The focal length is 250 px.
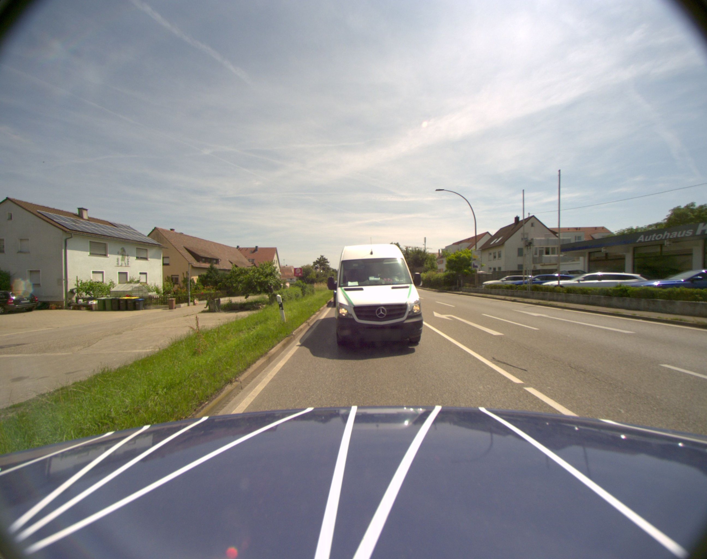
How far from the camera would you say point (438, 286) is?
1283 inches

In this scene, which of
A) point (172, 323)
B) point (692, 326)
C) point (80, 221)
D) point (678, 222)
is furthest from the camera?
point (678, 222)

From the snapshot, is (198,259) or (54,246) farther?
(198,259)

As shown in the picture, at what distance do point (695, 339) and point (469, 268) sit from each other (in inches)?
796

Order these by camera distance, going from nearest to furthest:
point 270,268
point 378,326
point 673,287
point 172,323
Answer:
point 378,326
point 673,287
point 172,323
point 270,268

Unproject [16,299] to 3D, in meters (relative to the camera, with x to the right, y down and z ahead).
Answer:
(-25.29, 1.30, 18.54)

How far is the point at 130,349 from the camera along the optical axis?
333 inches

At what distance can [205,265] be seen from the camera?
4025 cm

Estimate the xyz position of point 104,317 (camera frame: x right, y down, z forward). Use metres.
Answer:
(-17.77, 2.50, 17.62)

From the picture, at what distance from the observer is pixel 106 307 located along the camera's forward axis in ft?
67.1

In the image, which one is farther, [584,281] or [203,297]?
[203,297]

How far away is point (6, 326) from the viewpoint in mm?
14161

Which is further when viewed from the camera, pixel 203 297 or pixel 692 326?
pixel 203 297

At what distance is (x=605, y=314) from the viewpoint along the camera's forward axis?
9405mm

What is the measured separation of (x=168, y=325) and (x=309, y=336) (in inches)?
412

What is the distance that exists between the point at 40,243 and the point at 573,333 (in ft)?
117

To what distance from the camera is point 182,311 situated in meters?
20.8

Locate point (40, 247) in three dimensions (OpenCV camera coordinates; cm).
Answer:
(-2640, -286, 2085)

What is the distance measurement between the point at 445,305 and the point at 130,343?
1490cm

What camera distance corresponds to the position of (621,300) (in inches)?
393

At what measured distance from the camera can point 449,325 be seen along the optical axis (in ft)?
28.4

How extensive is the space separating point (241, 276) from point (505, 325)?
17.2m

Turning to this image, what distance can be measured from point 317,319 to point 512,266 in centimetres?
4313
